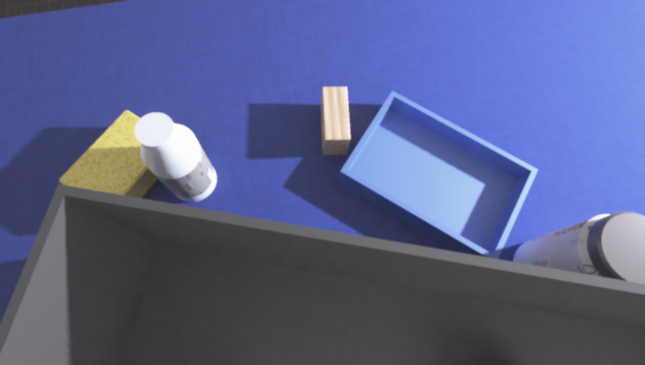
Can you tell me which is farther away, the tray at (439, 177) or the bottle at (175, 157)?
tray
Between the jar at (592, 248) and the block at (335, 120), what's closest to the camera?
jar
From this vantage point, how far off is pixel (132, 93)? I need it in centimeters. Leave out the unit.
45.8
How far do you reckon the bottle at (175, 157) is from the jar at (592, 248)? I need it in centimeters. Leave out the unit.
33.5
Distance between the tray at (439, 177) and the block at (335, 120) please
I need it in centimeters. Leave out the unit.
13.2
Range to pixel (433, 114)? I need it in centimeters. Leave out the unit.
43.3
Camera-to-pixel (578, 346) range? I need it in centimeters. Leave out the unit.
38.5
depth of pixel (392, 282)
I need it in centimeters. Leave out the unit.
37.4
